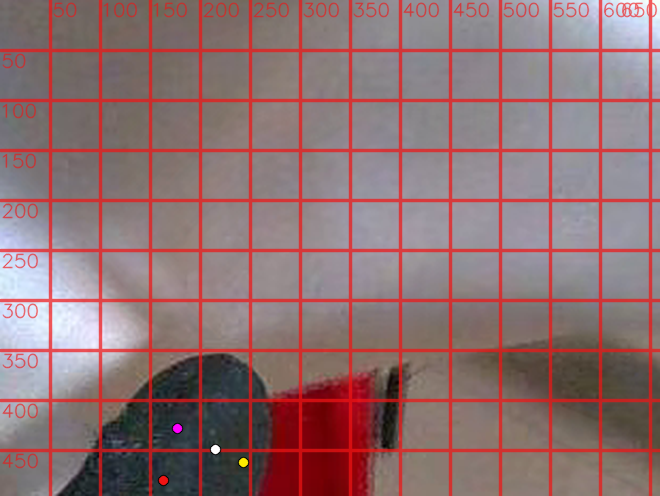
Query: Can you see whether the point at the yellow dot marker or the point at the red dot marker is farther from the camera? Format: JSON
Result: {"answer": "point at the yellow dot marker"}
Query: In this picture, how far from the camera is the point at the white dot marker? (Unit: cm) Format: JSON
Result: {"answer_cm": 8.2}
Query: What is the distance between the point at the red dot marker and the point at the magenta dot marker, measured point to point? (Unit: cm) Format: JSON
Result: {"answer_cm": 0.9}
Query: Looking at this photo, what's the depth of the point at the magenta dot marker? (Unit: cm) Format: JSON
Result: {"answer_cm": 8.0}
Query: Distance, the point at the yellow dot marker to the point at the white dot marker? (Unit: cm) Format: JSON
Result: {"answer_cm": 1.0}
